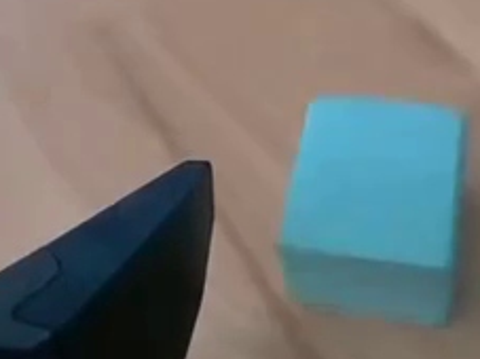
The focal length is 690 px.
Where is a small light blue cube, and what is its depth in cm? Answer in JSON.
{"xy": [381, 169], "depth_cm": 11.7}
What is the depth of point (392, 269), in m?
0.111
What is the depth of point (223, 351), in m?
0.130
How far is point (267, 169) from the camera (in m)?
0.152
